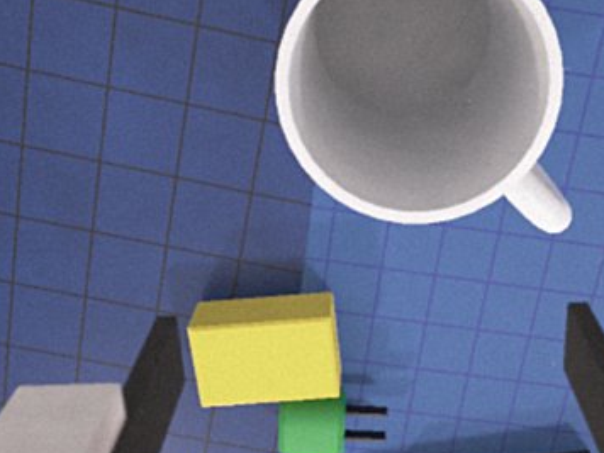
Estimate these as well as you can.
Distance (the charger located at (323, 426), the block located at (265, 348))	4.3 centimetres
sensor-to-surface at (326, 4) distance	30.4 centimetres
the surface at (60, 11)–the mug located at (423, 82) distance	13.8 centimetres
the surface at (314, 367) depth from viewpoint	33.5 centimetres
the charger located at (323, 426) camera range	34.4 centimetres
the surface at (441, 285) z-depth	34.5 centimetres
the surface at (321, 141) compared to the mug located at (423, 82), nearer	the surface at (321, 141)
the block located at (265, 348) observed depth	33.3 centimetres
